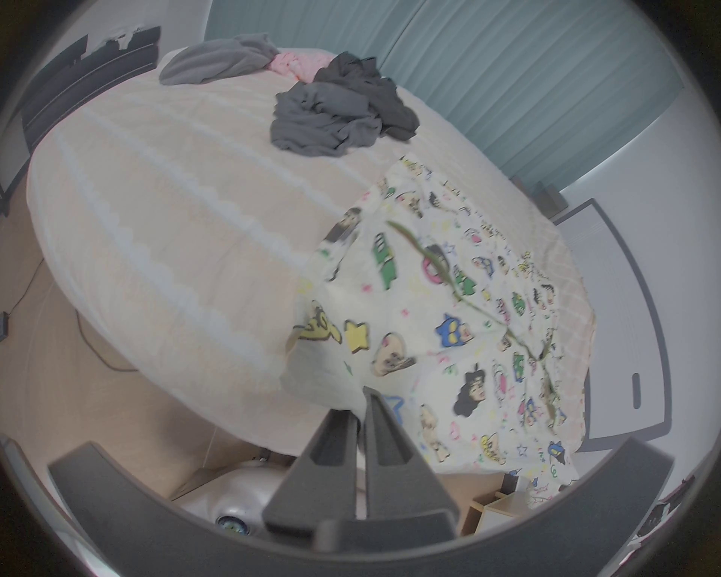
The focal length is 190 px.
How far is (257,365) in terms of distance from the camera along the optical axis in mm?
118

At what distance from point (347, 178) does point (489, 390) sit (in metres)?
0.319

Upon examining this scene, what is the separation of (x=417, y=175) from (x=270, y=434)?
40.2 centimetres

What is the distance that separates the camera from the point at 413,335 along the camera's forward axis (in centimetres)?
17.4

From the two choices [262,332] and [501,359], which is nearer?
[262,332]

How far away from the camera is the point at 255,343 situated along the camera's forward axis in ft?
0.398

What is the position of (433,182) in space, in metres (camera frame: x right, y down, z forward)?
(0.138, -0.200, 0.325)

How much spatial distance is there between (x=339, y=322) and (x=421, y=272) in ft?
0.352

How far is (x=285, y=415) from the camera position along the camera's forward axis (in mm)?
118

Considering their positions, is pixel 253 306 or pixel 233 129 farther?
pixel 233 129

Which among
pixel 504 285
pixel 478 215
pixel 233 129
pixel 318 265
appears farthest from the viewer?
pixel 478 215

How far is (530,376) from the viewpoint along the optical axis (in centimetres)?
24.5

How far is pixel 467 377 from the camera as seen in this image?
0.186 metres

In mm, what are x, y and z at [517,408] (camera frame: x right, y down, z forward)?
(236, 179, 211)

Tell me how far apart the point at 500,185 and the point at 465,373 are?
0.926 metres

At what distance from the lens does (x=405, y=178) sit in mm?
269

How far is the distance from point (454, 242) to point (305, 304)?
0.242 meters

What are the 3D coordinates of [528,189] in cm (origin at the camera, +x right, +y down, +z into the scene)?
(146.3, -86.1, 123.7)

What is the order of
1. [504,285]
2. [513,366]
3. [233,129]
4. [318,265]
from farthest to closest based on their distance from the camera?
[504,285], [513,366], [233,129], [318,265]

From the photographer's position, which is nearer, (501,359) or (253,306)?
(253,306)

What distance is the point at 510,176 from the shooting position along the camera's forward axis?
121.9 centimetres

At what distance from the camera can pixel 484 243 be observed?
1.077 ft

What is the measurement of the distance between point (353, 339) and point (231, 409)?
0.103m
